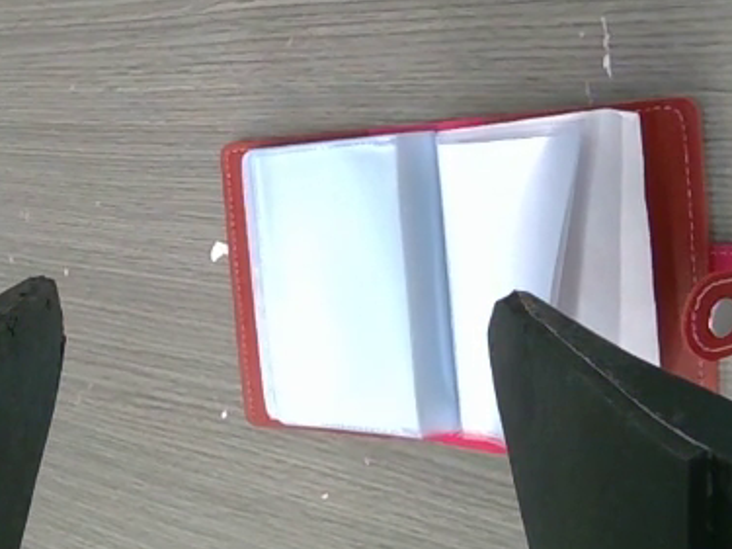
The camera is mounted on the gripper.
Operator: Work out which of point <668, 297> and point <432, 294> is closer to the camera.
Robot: point <668, 297>
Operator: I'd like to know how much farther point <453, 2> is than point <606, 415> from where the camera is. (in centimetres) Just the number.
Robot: 16.2
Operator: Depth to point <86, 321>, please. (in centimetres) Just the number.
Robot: 35.3
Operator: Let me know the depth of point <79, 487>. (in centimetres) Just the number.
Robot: 37.1
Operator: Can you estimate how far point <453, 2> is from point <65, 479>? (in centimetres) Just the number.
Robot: 26.4
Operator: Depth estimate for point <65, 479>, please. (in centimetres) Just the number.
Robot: 37.3
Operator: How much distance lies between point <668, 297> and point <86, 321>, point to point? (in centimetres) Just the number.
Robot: 23.5
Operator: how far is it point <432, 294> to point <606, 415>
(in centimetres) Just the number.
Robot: 16.8
